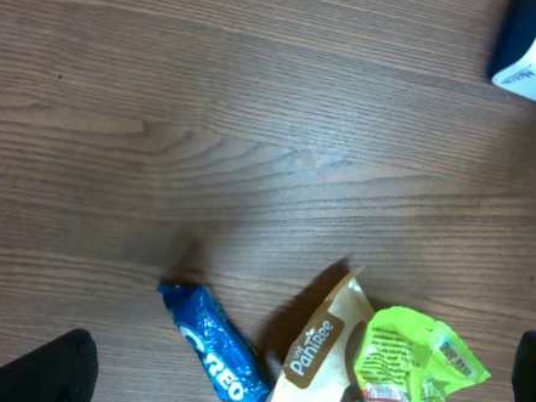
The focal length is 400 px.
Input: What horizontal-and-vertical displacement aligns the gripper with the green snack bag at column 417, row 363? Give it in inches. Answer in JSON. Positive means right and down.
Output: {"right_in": 3.7, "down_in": 6.8}
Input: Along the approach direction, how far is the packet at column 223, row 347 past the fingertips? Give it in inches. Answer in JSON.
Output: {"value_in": 6.8}
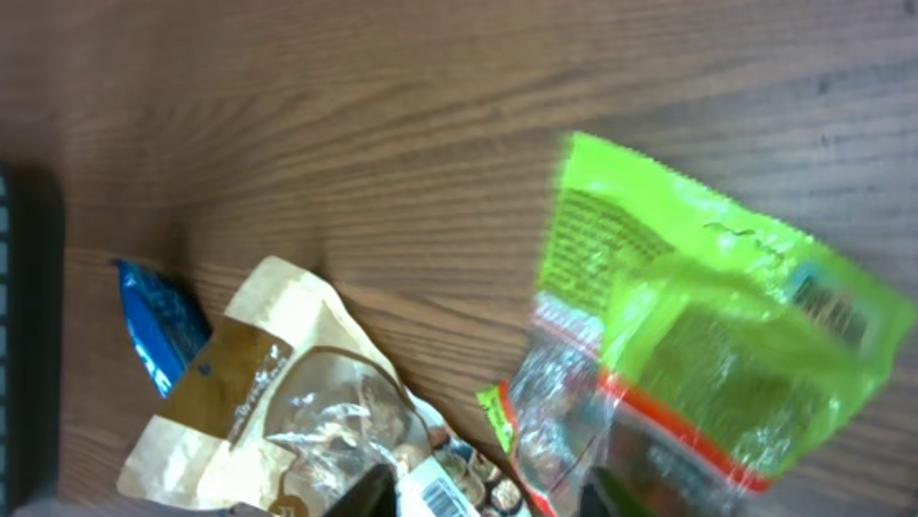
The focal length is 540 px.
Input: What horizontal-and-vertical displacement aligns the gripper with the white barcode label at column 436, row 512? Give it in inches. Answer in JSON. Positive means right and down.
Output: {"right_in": -1.0, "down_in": 5.7}
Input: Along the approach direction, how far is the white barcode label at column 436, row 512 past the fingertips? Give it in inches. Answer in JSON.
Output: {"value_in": 5.3}
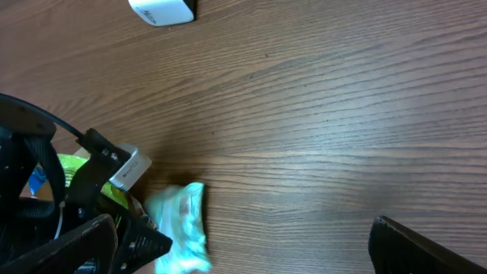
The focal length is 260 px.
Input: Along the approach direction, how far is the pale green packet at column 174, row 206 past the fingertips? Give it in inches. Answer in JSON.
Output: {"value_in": 8.9}
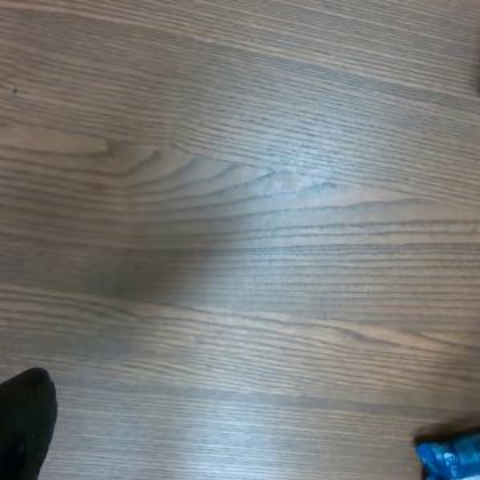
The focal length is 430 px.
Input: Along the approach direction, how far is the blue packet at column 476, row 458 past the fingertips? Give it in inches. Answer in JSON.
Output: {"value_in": 8.0}
